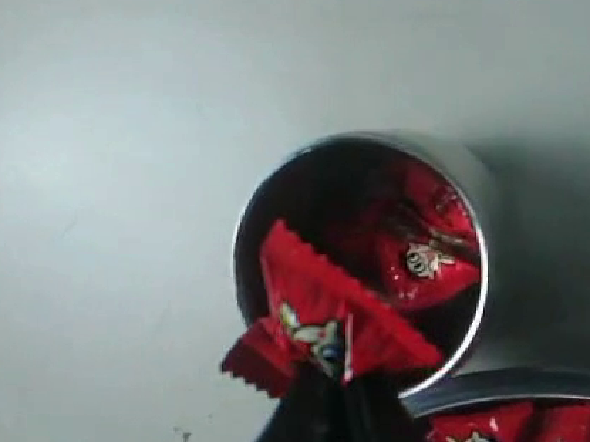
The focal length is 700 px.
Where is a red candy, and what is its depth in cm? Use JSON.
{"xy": [482, 439], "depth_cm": 21.1}
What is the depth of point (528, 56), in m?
0.228
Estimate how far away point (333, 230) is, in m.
0.209
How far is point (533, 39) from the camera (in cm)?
22.8
